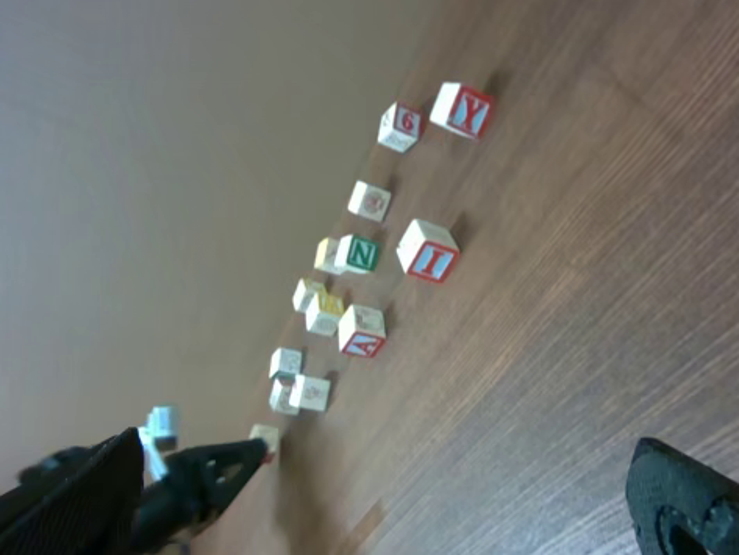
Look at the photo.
**Question:** The spot at (296, 182) — depth? I need it in cm.
**Answer:** 60.0 centimetres

**Question:** how far between the spot at (496, 432) and the spot at (219, 396)
I need it in cm.
**Answer:** 63.4 centimetres

**Question:** How long would a straight line from the spot at (171, 430) to the spot at (650, 279) be? I need it in cm.
**Answer:** 49.7 centimetres

**Question:** What is the direct line distance between the spot at (414, 286) and the spot at (72, 277)? I need it in cm.
**Answer:** 47.0 centimetres

**Question:** Is it the case that the spot at (72, 277) lies farther from the camera than the spot at (171, 430)? Reply YES or NO.
**Answer:** YES

**Question:** What's the distance to the spot at (414, 286) from the camera position? I need it in cm.
**Answer:** 38.9 centimetres

**Question:** i need the depth for the spot at (219, 396)
I need it in cm.
**Answer:** 80.8 centimetres

**Question:** how far away is the spot at (650, 279) from the camera in this shot
I need it in cm.
**Answer:** 20.0 centimetres

